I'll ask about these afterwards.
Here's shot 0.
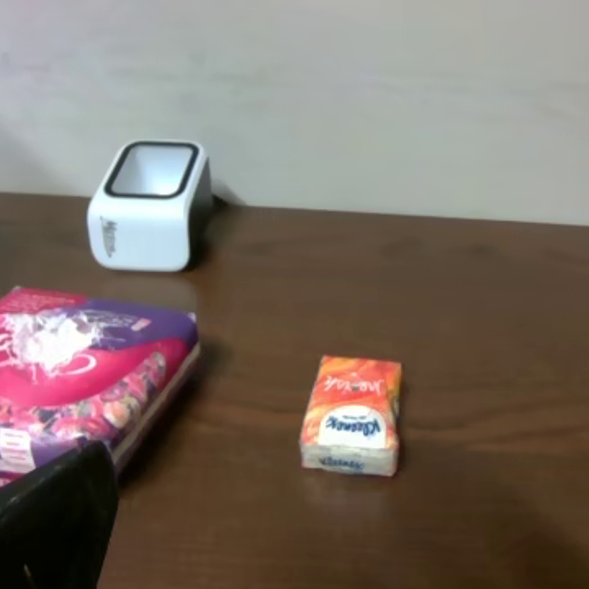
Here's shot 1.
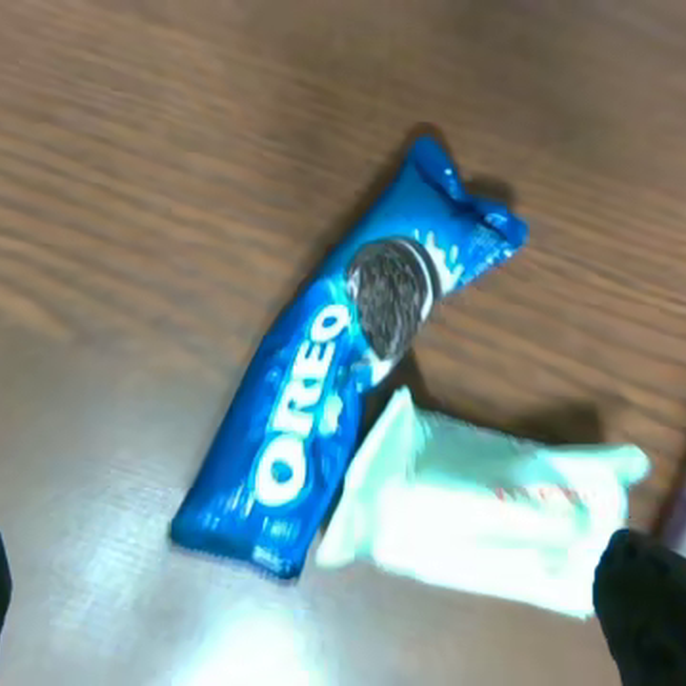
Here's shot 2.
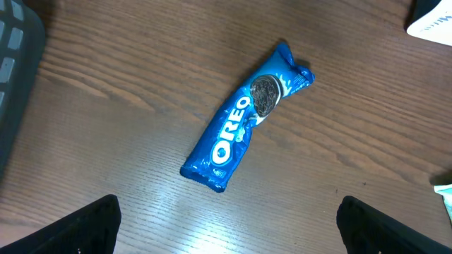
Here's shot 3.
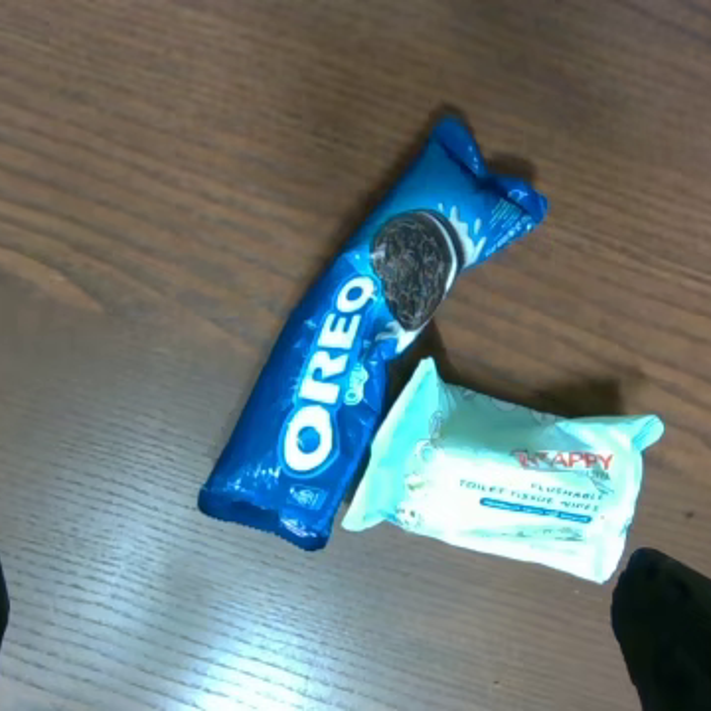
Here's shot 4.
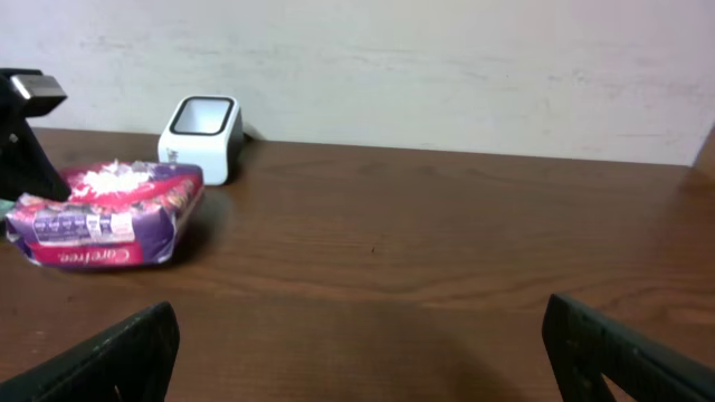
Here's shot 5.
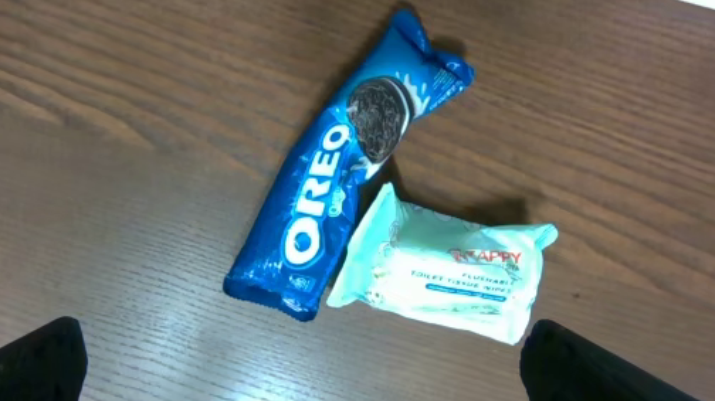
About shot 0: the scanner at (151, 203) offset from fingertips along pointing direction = 367 mm
